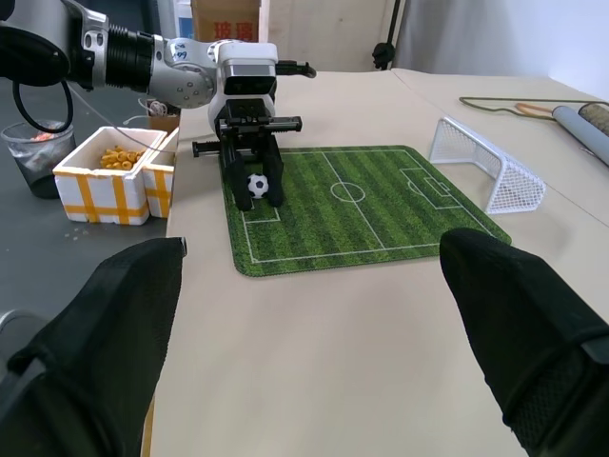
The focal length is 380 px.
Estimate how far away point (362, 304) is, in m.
0.247
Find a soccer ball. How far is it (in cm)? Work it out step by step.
Location: (257, 181)
Edges: (258, 174), (258, 198)
Size in pixels = 198 - 174 = 24 px
Actual size ≈ 2.1 cm
Depth = focal length * actual size / size in pixels = 380 * 2.1 / 24 = 33.2 cm
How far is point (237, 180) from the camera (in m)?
0.322
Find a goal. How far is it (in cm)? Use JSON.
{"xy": [519, 190], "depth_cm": 34.0}
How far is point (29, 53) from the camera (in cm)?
30.4
